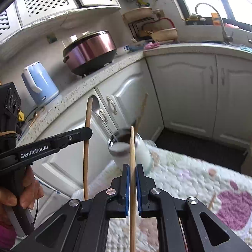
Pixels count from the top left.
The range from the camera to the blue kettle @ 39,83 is 0.462 metres.
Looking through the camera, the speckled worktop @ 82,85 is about 0.437 metres away.
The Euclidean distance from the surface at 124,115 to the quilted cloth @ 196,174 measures 0.497 metres.
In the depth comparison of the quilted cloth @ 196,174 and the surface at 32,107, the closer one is the quilted cloth @ 196,174.
